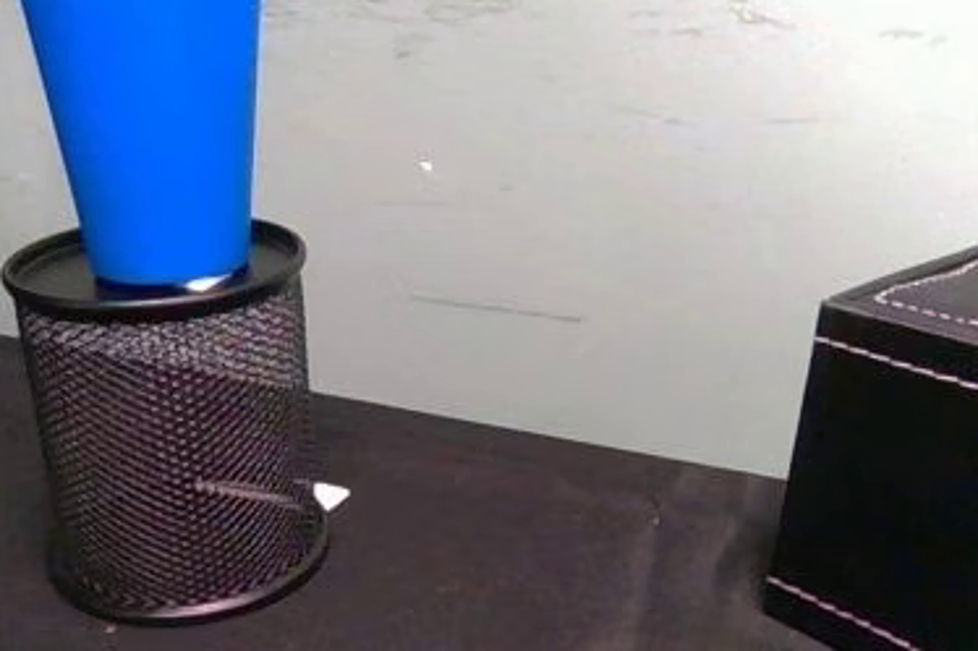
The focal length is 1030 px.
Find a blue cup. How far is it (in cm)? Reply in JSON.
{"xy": [142, 30], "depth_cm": 23.9}
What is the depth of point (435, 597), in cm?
30.9
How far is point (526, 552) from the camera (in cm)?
33.1
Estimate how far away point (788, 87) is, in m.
0.553
